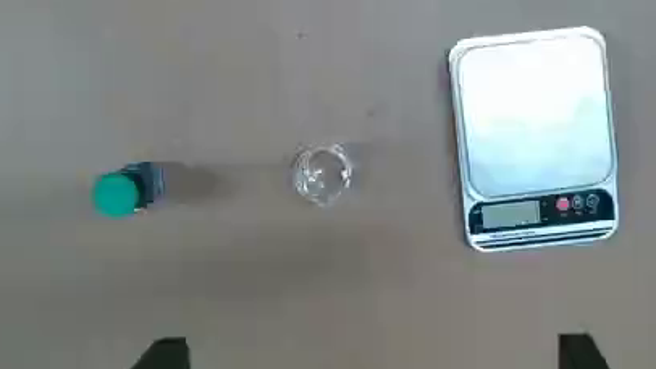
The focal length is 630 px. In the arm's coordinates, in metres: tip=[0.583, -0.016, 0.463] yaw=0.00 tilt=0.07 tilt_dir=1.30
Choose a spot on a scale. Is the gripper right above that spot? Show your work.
Scale: pixel (529, 91)
Going straight down, the gripper lands at: (398, 152)
Offset right in the picture ≈ 0.119 m
Offset up in the picture ≈ 0.059 m
Picture right, in the arm's axes = (cos(yaw), sin(yaw)) = (cos(0.00), sin(0.00)) = (1.000, 0.000)
Picture up, in the arm's axes = (-sin(yaw), cos(yaw)) = (0.000, 1.000)
Move = offset right · picture right + offset up · picture up = 0.119 · (1.000, 0.000) + 0.059 · (0.000, 1.000) = (0.119, 0.059) m
Goal = tip + move = (0.583, -0.016) + (0.119, 0.059) = (0.702, 0.043) m
Length of the move = √(0.119² + 0.059²) = 0.133 m
Lined up (within 0.02 m)? 0.133 ≥ 0.02, so no
